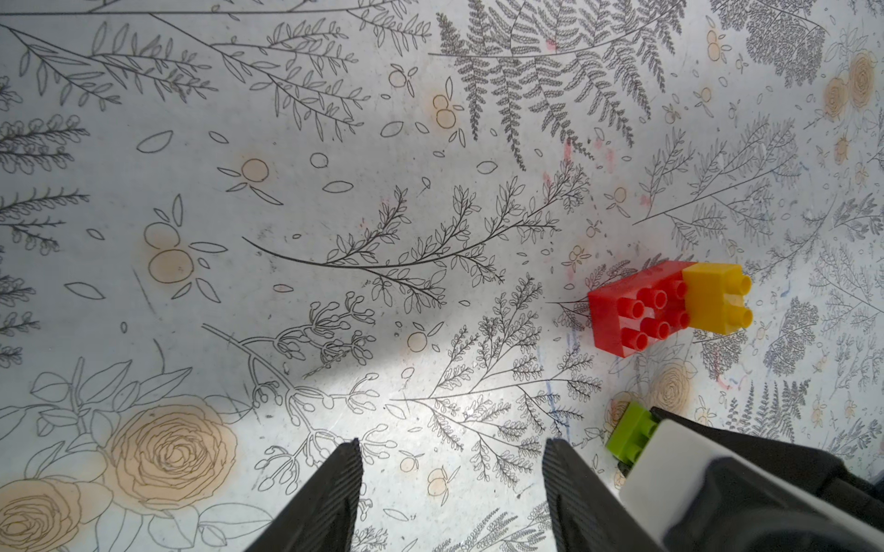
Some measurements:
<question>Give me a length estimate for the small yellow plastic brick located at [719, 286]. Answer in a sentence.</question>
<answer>My estimate is 0.034 meters.</answer>
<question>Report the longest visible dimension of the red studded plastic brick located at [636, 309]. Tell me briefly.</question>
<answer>Around 0.051 meters, longest side.</answer>
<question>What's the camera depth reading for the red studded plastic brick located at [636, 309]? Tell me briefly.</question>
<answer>Somewhere near 0.157 meters.</answer>
